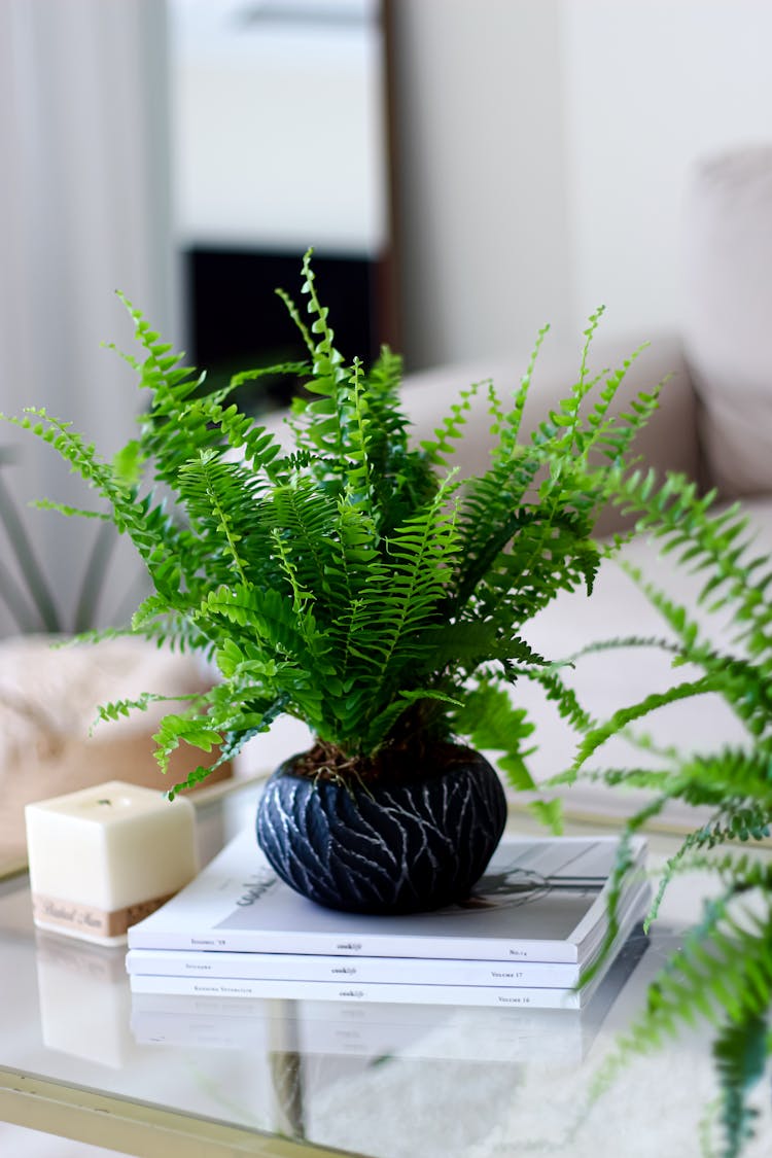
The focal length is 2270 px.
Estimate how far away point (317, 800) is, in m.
1.256
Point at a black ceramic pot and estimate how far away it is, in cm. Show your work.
Position in the image: (384, 836)
Endpoints: (259, 843), (502, 827)
Size in pixels = √((502 − 259)² + (843 − 827)²) = 244 px
Real size ≈ 13.5 cm
Depth = focal length × real size ÷ size in pixels = 2270 × 13.5 ÷ 244 = 125.6 cm
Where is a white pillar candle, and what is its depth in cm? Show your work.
Position in the image: (108, 857)
Endpoints: (34, 895), (194, 815)
Size in pixels = √((194 − 34)² + (895 − 815)²) = 179 px
Real size ≈ 10.7 cm
Depth = focal length × real size ÷ size in pixels = 2270 × 10.7 ÷ 179 = 135.7 cm
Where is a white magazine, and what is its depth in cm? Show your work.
Position in the image: (476, 927)
Endpoints: (129, 932), (642, 858)
Size in pixels = √((642 − 129)² + (932 − 858)²) = 518 px
Real size ≈ 29.4 cm
Depth = focal length × real size ÷ size in pixels = 2270 × 29.4 ÷ 518 = 128.8 cm
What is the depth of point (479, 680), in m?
1.316
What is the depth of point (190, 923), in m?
1.293
